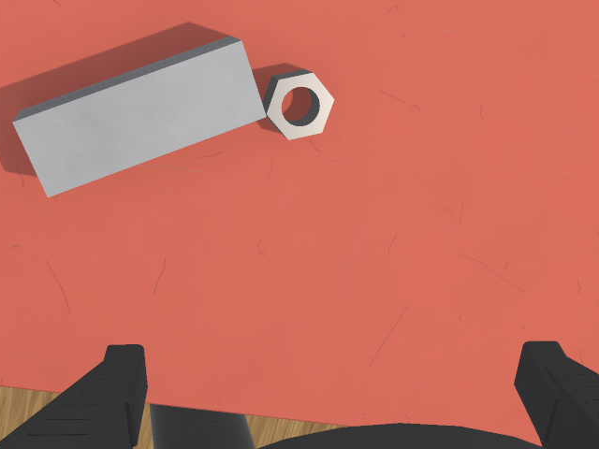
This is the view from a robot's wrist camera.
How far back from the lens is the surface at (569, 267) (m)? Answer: Maybe 0.464 meters.
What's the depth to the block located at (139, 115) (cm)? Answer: Close to 33.1 centimeters.
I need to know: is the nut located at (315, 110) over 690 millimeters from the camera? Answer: No.
